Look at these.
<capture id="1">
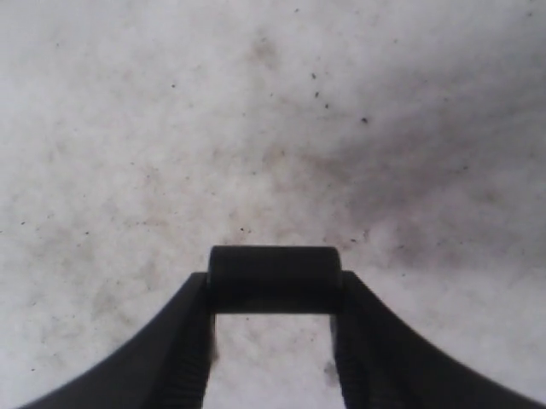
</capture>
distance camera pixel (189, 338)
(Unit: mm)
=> ~86 millimetres
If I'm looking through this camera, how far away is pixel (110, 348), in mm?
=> ~225 millimetres
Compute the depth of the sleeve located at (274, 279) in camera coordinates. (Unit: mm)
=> ~107 millimetres
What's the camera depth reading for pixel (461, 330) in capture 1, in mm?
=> ~140 millimetres
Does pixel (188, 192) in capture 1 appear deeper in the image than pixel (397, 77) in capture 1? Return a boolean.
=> true
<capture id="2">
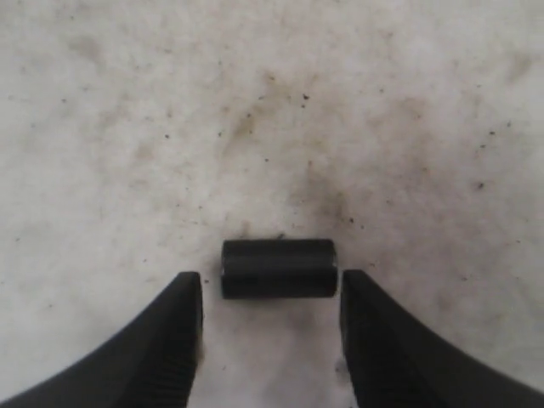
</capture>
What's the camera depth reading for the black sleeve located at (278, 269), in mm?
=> ~122 millimetres
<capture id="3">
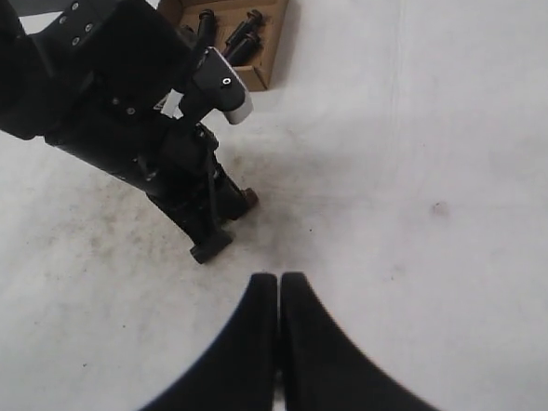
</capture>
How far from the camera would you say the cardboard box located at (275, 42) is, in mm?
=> ~510 millimetres
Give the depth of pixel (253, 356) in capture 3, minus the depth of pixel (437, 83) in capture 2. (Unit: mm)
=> -48 millimetres
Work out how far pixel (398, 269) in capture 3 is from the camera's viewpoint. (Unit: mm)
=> ~380 millimetres
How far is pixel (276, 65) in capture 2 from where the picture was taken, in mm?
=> ~126 millimetres
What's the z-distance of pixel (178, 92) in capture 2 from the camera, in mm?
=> ~127 millimetres
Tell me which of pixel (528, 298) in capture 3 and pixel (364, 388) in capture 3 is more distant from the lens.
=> pixel (528, 298) in capture 3
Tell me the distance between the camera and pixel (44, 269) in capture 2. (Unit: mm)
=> ~135 millimetres
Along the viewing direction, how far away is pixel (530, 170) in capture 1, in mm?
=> ~115 millimetres
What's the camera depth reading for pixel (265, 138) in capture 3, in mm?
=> ~475 millimetres
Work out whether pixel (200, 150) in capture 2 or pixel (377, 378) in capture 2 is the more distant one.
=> pixel (200, 150) in capture 2
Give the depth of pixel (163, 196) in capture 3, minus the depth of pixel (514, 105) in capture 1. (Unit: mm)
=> 251 millimetres
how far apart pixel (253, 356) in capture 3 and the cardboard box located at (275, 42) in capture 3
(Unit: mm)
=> ~480 millimetres
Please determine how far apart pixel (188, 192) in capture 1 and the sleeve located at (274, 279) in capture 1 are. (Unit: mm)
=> ~70 millimetres
